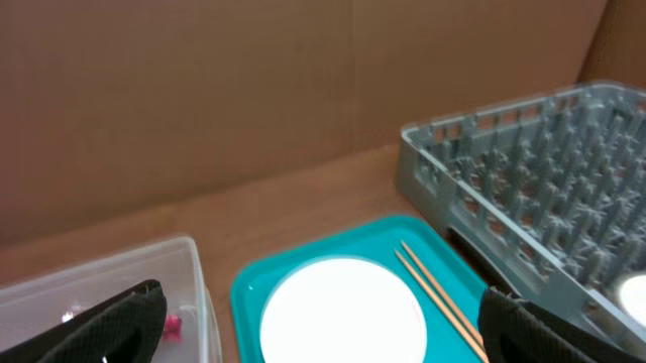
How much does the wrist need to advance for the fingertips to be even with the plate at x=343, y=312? Approximately 22.1 cm.
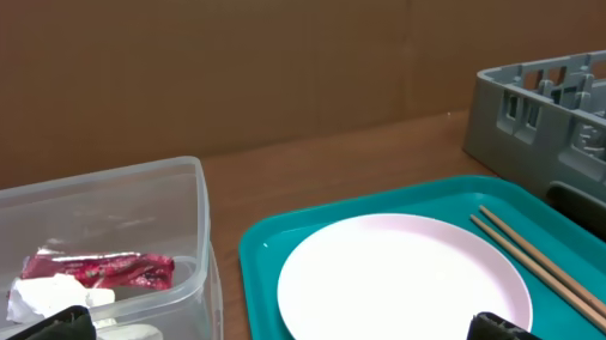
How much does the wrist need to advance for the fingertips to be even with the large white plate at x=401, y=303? Approximately 16.6 cm.
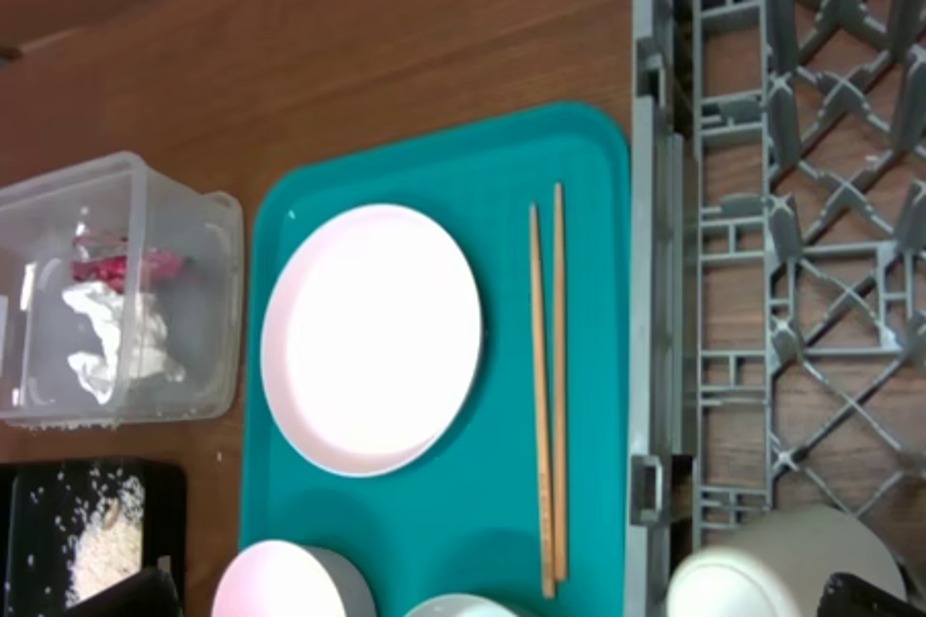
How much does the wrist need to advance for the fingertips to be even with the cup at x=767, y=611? Approximately 10.8 cm.
